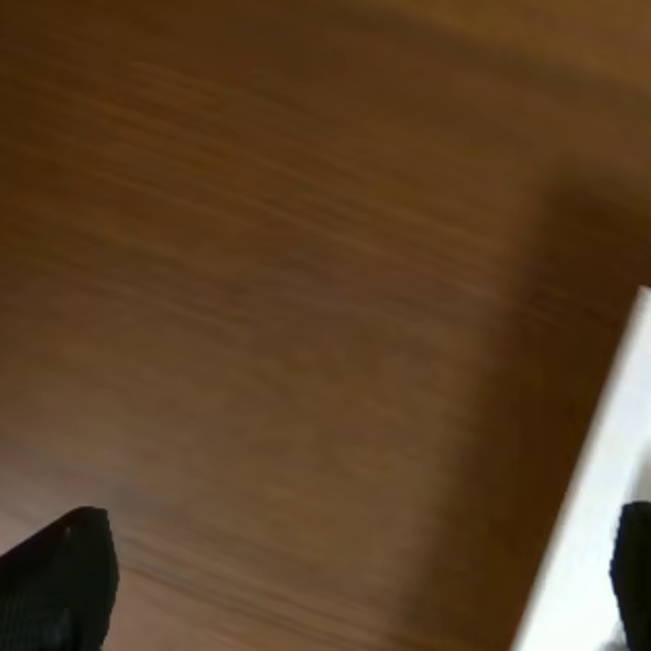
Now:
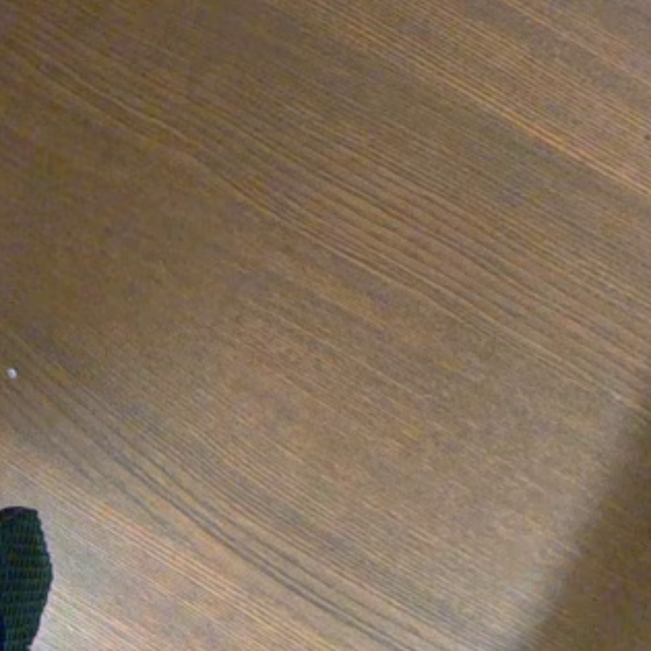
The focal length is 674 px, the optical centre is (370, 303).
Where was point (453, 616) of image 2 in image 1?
[322, 577]
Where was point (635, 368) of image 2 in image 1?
[490, 253]
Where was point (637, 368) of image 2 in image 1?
[493, 252]
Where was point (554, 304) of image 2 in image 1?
[380, 192]
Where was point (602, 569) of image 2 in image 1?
[484, 496]
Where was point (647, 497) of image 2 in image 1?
[526, 403]
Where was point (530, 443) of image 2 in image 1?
[377, 364]
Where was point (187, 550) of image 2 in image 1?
hidden
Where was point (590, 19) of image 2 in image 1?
out of view
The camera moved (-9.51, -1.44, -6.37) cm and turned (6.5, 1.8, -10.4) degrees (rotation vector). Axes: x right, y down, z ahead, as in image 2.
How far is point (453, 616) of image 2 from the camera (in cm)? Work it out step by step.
Same point in image 1: (322, 577)
Lens distortion: small
Without the rotation = (322, 577) rotated by (-6.5, -1.8, 10.4) degrees = (239, 655)
Parallax in x = 239 − 453 = -214 px
Pixels from centre = 239 − 370 = -131 px
Depth = (focal length × move right − pixels from centre × move ahead) ÷ parallax = (674 × (-9.51) − (-131) × (-6.37)) ÷ (-214) = (-6409.74 − 834.47) ÷ (-214) = -7244.21 ÷ (-214) = 33.9 cm
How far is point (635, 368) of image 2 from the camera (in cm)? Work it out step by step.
Same point in image 1: (490, 253)
Lens distortion: small
Without the rotation = (490, 253) rotated by (-6.5, -1.8, 10.4) degrees = (468, 350)
Parallax in x = 468 − 635 = -167 px
Pixels from centre = 468 − 370 = 98 px
Depth = (focal length × move right − pixels from centre × move ahead) ÷ parallax = (674 × (-9.51) − 98 × (-6.37)) ÷ (-167) = (-6409.74 − (-624.26)) ÷ (-167) = -5785.48 ÷ (-167) = 34.6 cm
